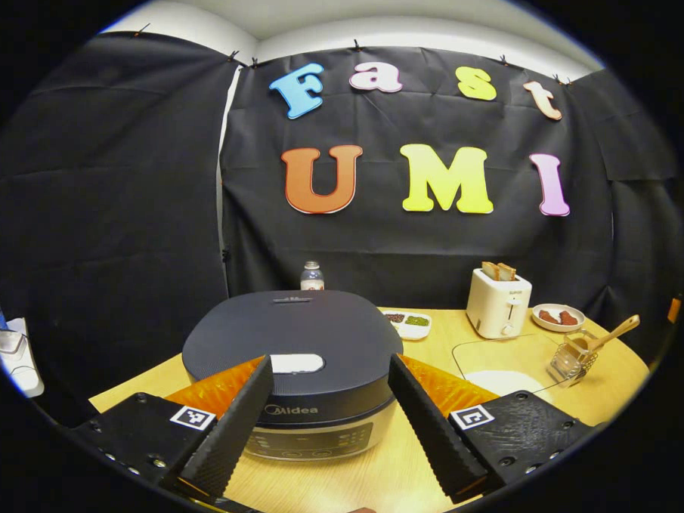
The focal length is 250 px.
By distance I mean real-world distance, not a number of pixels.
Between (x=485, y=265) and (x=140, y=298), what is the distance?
115.7 cm

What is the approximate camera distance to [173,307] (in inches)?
29.75

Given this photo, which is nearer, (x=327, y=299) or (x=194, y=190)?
(x=327, y=299)

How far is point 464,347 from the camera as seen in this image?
0.474 meters

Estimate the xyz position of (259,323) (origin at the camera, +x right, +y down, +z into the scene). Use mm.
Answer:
(-83, 77, 224)

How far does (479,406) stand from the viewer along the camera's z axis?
0.065m

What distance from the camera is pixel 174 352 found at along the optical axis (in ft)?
2.426

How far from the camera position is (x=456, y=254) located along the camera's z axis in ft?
2.669

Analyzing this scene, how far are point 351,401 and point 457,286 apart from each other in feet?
2.659

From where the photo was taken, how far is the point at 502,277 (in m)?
0.523

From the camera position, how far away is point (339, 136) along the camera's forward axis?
842 millimetres

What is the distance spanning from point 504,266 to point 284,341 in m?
0.632

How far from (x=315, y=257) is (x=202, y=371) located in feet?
2.558

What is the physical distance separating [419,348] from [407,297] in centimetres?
38.2

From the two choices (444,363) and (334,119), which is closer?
(444,363)

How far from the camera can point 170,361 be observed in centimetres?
35.9

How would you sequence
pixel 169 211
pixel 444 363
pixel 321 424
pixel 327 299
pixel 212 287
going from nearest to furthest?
pixel 321 424
pixel 327 299
pixel 444 363
pixel 169 211
pixel 212 287

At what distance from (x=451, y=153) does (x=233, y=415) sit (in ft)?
3.262

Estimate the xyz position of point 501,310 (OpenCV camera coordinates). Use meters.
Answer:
(0.375, 0.143, 0.463)

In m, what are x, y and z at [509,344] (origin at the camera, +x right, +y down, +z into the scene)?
(0.409, 0.245, 0.447)

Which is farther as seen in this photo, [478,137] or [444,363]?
[478,137]

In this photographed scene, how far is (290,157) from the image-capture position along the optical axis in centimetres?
88.2

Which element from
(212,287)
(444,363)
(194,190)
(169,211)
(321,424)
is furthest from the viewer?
(212,287)
